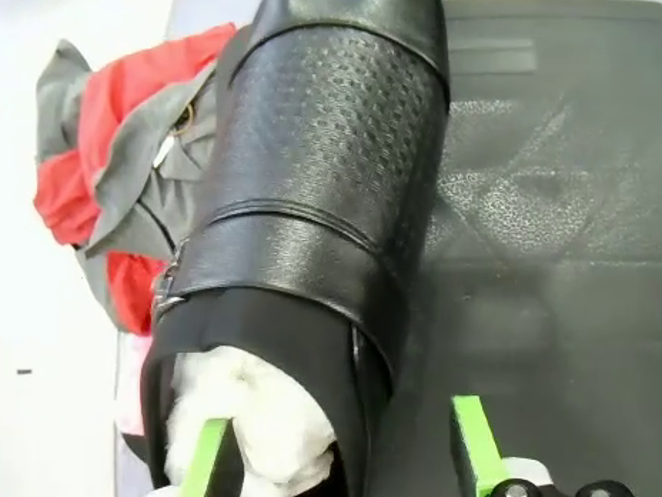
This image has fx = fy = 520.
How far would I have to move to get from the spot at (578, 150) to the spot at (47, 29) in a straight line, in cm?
It comes to 236.4 centimeters.
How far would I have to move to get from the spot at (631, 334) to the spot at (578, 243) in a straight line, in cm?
It comes to 4.3 centimeters.
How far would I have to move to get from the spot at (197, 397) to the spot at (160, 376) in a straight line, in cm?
It comes to 1.3 centimeters.
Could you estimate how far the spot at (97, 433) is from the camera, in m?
Approximately 1.390 meters.
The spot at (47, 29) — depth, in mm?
1897 millimeters or so.
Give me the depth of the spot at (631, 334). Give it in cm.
18.1 centimeters from the camera.
